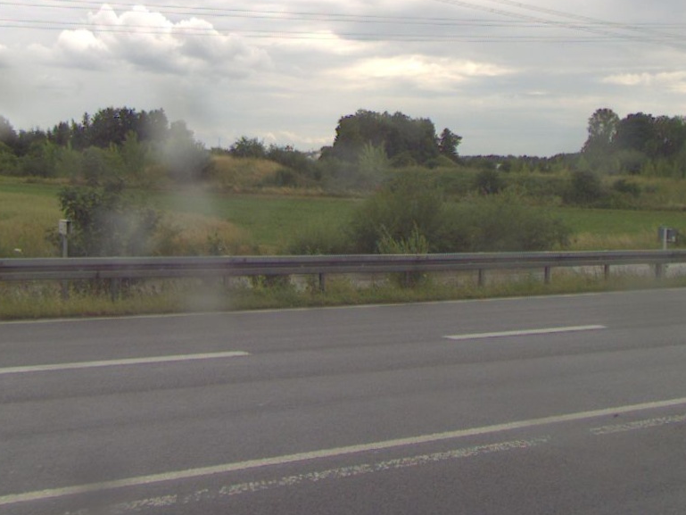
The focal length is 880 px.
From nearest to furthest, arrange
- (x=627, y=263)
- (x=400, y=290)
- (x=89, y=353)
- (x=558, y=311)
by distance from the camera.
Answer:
1. (x=89, y=353)
2. (x=558, y=311)
3. (x=400, y=290)
4. (x=627, y=263)

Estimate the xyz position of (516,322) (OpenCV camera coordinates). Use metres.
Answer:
(2.27, 0.83, 12.26)

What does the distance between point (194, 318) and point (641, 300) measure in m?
8.35

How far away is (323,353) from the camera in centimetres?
900

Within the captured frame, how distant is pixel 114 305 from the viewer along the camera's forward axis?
12539 millimetres

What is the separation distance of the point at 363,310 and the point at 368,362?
4.26m

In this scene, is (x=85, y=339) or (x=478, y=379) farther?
(x=85, y=339)

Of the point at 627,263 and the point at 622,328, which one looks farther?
the point at 627,263

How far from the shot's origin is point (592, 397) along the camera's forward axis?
25.0 feet

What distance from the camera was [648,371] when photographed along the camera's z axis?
875cm

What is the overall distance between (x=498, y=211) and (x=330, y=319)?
3616 centimetres

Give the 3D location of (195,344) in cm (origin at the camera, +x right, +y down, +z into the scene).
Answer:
(-159, 90, 932)

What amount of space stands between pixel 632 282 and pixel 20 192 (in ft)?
123

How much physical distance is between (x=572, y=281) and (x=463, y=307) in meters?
6.09

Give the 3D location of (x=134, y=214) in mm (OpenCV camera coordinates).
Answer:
(-4482, -866, 18369)

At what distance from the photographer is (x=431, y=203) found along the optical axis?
42597 mm

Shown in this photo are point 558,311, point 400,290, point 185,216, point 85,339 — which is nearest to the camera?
point 85,339

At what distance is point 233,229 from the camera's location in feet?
129

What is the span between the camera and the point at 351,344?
9.73 m

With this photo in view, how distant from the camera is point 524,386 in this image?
7824 mm

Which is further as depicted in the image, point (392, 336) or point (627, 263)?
point (627, 263)

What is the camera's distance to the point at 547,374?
27.6 feet

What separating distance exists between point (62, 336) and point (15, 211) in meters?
30.1
